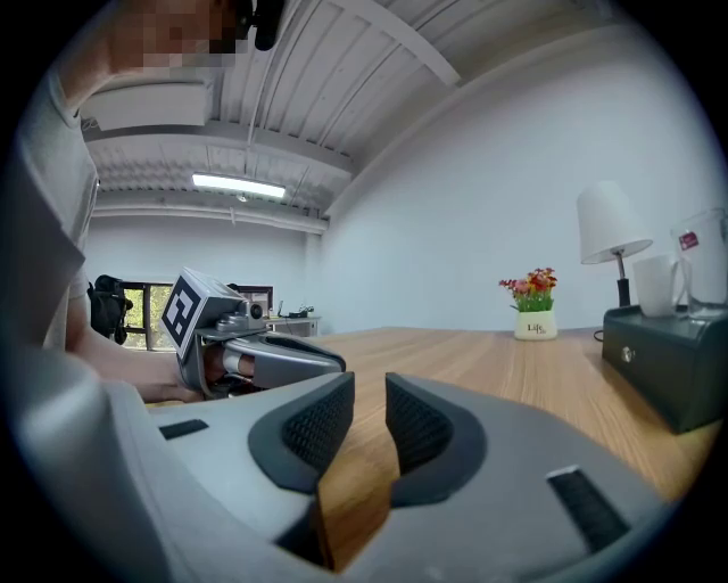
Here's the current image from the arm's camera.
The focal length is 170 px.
<question>Along the viewing direction, how far away is the spot at pixel [411, 300]?
A. 1.48 meters
B. 2.28 meters</question>
<answer>A</answer>
<question>How far back from the lens is the spot at pixel [278, 198]?
A. 2.76 meters
B. 4.67 meters</question>
<answer>A</answer>
<question>Using depth, how far is the spot at pixel [312, 237] from the spot at pixel [411, 243]?
A. 2.28 meters
B. 4.10 meters</question>
<answer>A</answer>
<question>Distance, the spot at pixel [278, 198] to the spot at pixel [421, 339]?
A. 3.38 meters
B. 5.03 meters</question>
<answer>A</answer>
<question>Please compare the spot at pixel [411, 243] and the spot at pixel [421, 339] and say which is nearer to the camera.
A. the spot at pixel [411, 243]
B. the spot at pixel [421, 339]</question>
<answer>B</answer>
<question>Length of the straight line joining the spot at pixel [411, 300] and the spot at pixel [307, 310]?
A. 0.79 meters
B. 1.58 meters
C. 0.20 meters
D. 0.39 meters</question>
<answer>B</answer>
